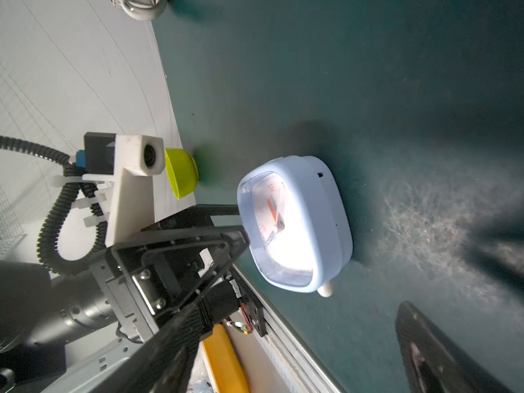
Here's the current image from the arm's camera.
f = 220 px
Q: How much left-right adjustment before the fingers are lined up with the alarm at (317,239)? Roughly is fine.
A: 15 mm to the right
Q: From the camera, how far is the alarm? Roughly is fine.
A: 140 mm
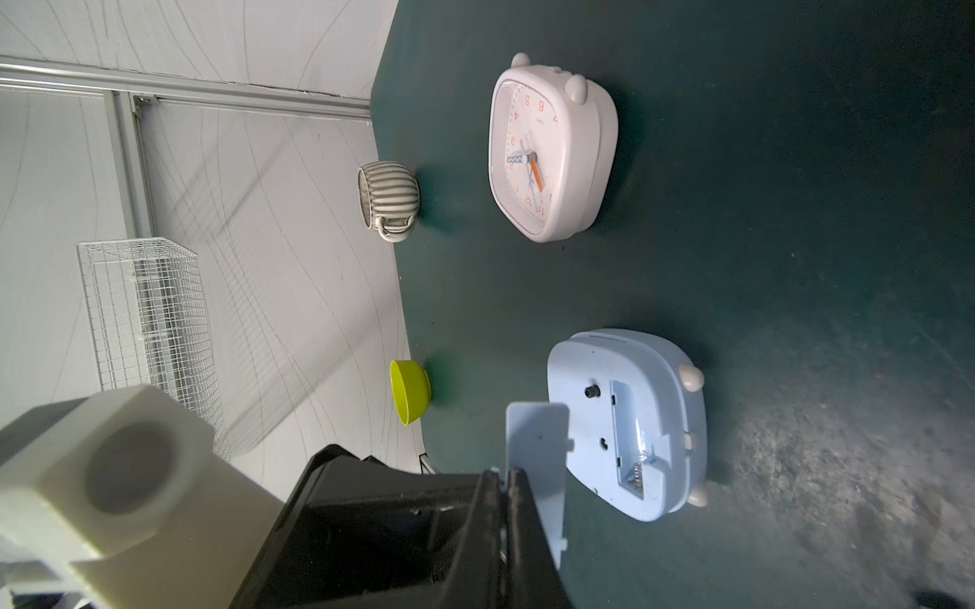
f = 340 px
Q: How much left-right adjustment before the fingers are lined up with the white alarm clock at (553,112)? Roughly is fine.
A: 30 mm to the right
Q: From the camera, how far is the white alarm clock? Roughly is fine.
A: 185 mm
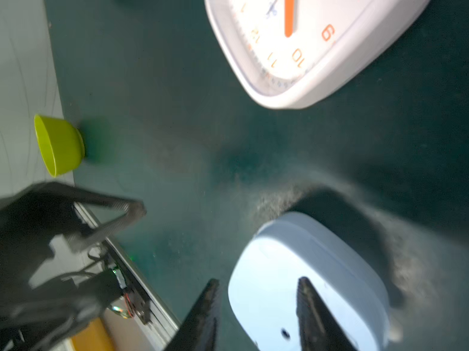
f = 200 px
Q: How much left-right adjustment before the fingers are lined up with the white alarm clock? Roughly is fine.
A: 19 mm to the right
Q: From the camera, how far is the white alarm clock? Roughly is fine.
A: 93 mm
